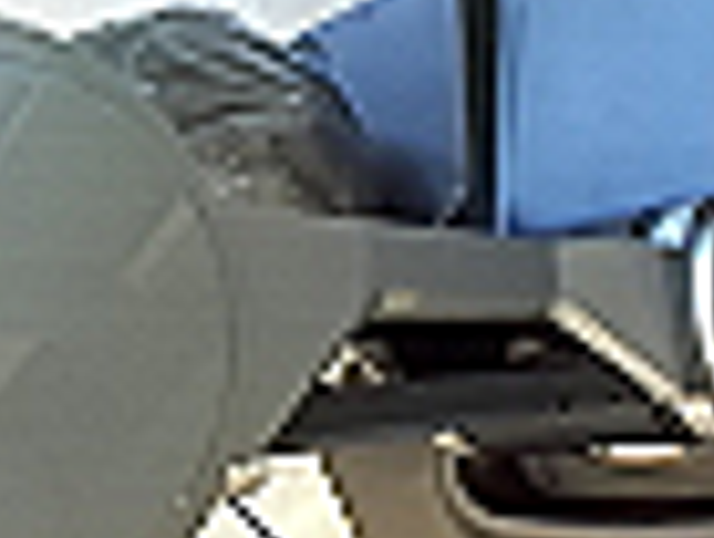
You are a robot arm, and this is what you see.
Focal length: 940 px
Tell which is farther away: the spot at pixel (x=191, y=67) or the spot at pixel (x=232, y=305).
I think the spot at pixel (x=191, y=67).

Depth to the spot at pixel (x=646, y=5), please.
Depth: 541 millimetres.

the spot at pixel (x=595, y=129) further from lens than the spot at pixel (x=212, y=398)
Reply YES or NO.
YES

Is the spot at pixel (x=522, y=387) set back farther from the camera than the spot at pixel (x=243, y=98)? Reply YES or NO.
NO

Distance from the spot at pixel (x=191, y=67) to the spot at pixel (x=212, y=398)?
The distance is about 319 millimetres.

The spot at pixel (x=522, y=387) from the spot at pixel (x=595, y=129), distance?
It's about 225 millimetres.

